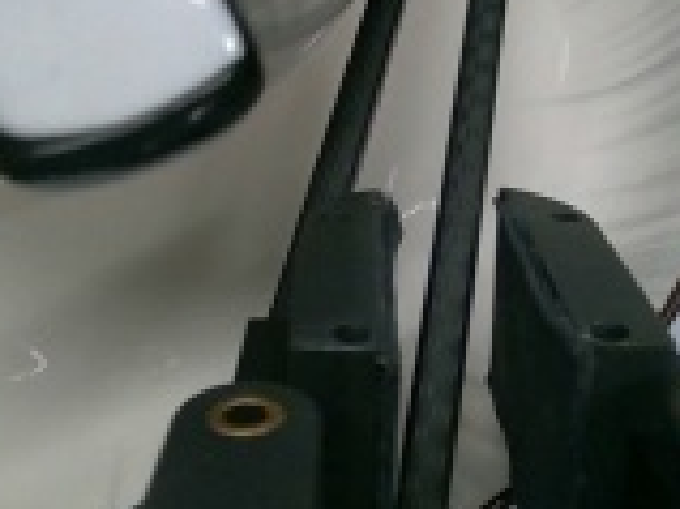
1. In this image, which is closer: the white spoon located at (87,27) or the spot at (442,53)?
The closer one is the white spoon located at (87,27).
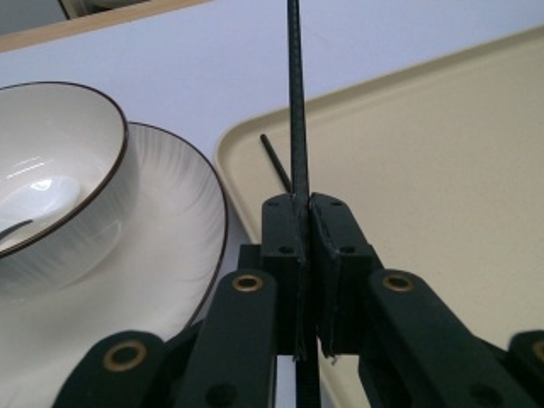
2. In this image, which is closer: the spot at (130,300) or the spot at (327,158)?
The closer one is the spot at (130,300).
